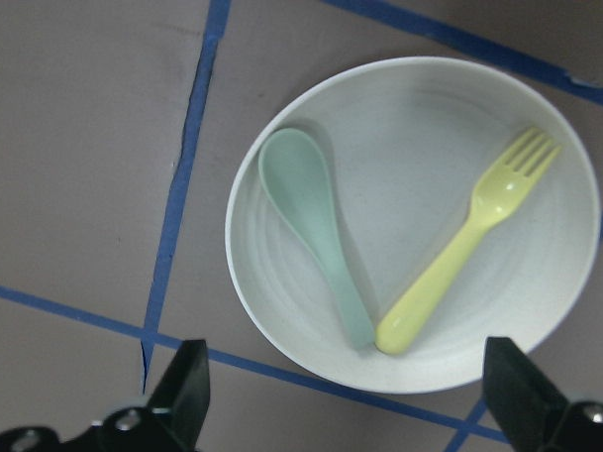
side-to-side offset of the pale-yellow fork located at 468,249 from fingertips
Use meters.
right: 0.075 m

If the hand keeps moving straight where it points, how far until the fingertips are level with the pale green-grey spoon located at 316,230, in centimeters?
roughly 11.0 cm

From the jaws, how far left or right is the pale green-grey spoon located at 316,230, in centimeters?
left: 1.2 cm

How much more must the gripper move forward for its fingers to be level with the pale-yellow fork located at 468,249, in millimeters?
roughly 110 mm

